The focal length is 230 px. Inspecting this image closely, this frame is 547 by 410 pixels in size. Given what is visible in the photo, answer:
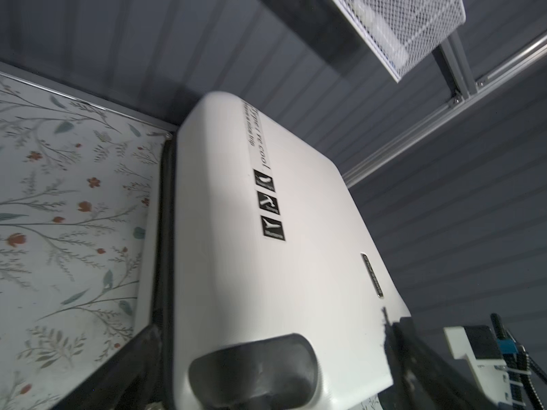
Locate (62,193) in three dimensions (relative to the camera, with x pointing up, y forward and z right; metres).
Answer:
(0.015, 0.311, -0.287)

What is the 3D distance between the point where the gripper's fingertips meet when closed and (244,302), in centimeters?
8.6

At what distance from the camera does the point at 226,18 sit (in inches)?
14.70

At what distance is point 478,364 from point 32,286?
1.645 feet

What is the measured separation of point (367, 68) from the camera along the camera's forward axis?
512mm

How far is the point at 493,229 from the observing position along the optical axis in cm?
57.4

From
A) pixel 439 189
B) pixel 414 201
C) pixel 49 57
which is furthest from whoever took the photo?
pixel 414 201

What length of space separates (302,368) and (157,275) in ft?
0.53

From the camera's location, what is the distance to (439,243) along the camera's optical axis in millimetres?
656

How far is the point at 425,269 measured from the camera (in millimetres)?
672

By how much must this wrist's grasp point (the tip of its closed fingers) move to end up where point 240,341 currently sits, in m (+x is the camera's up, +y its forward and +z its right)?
(-0.040, 0.069, -0.022)

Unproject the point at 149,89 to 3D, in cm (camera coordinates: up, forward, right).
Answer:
(20.9, 44.3, -23.9)

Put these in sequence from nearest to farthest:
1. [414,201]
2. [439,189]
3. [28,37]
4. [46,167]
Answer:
[46,167] < [28,37] < [439,189] < [414,201]

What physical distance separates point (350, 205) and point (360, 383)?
255mm

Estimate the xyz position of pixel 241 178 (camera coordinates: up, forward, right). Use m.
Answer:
(0.024, 0.230, -0.032)

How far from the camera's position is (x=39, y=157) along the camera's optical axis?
31.2cm

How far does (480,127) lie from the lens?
2.027 ft

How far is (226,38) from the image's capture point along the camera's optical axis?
1.306 feet

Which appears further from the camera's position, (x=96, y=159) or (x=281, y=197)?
(x=96, y=159)

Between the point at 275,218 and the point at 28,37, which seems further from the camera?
the point at 28,37

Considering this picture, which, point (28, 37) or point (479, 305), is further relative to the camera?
point (479, 305)

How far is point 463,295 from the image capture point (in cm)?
60.0

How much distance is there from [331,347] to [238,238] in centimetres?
11.8

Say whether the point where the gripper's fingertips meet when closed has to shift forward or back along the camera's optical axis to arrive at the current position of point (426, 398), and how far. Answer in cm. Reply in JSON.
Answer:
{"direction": "back", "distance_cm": 2.2}

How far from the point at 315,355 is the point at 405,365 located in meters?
0.12

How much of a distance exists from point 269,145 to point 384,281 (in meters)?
0.24

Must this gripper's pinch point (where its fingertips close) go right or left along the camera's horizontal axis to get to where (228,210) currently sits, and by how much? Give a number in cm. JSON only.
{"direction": "left", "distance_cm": 4.0}
